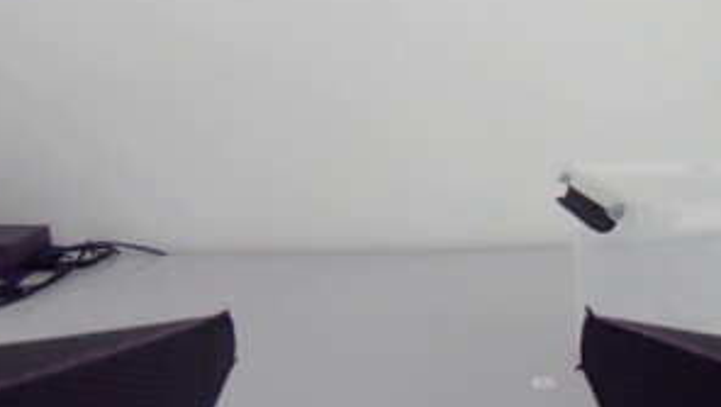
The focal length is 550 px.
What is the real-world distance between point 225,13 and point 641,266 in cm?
65.0

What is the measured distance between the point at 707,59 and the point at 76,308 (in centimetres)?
97.3

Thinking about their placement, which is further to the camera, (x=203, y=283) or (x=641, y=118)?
(x=641, y=118)

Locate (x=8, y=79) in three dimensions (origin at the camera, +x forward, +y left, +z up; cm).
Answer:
(77.6, 59.6, 20.0)

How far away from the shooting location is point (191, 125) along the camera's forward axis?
783 mm

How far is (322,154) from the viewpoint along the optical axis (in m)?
0.79

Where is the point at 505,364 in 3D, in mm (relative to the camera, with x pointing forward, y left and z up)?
(473, -129, -147)

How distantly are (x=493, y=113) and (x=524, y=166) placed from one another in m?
0.09

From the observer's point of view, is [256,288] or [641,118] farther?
[641,118]

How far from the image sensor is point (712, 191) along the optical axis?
1.504 ft

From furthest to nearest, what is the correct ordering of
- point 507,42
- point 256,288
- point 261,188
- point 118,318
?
point 261,188, point 507,42, point 256,288, point 118,318

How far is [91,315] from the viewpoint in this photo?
593mm

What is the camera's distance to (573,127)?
2.511ft

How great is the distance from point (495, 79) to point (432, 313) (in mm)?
357

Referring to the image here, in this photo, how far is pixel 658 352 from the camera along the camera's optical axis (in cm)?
7.3

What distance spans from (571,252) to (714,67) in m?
0.39

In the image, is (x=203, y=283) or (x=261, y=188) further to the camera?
(x=261, y=188)

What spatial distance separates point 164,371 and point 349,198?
0.72m

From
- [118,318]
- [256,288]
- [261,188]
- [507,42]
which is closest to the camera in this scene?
[118,318]

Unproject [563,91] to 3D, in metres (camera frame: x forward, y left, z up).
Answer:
(0.754, -0.295, 0.163)

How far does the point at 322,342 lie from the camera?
0.53 meters

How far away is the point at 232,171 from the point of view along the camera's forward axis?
79.6 cm

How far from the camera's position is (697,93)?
0.74 m
